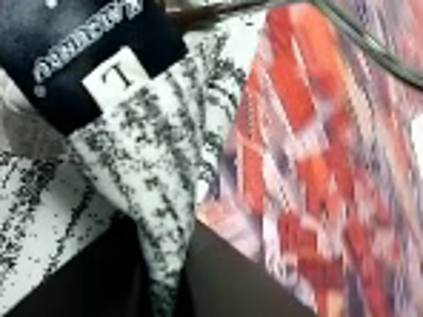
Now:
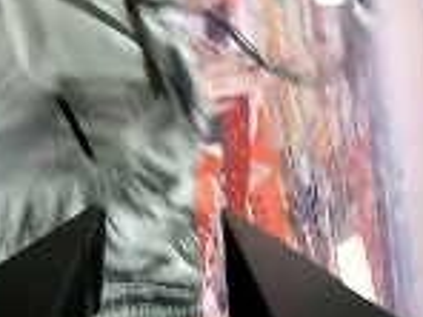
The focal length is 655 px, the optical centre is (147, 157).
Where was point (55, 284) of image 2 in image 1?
on the gripper
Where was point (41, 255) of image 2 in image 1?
on the gripper
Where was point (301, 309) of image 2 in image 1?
on the gripper
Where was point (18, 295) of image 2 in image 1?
on the gripper
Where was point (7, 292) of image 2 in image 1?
on the gripper
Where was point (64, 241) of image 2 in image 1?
on the gripper
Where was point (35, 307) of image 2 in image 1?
on the gripper
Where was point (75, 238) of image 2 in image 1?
on the gripper
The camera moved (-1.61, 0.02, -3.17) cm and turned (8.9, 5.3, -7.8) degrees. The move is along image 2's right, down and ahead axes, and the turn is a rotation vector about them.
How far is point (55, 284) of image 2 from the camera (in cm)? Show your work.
Same point in image 1: it moves with the camera, so can't triangulate
Depth ≈ 12.1 cm
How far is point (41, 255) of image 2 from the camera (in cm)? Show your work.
Same point in image 1: it moves with the camera, so can't triangulate
Depth ≈ 13.4 cm
